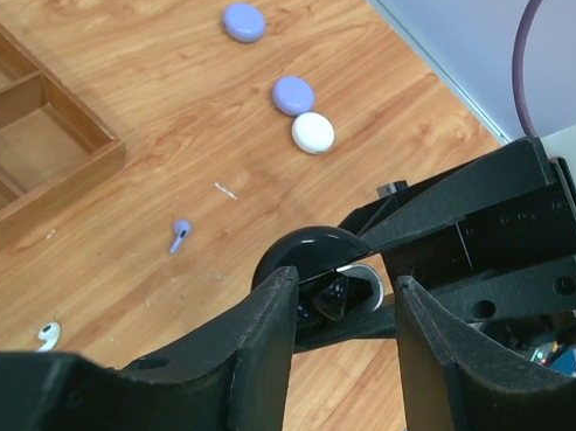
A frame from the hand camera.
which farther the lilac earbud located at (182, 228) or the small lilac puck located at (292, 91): The small lilac puck
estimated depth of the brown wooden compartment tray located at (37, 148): 395 millimeters
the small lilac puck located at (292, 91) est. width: 48 millimeters
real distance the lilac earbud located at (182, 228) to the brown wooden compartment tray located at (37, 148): 141 millimeters
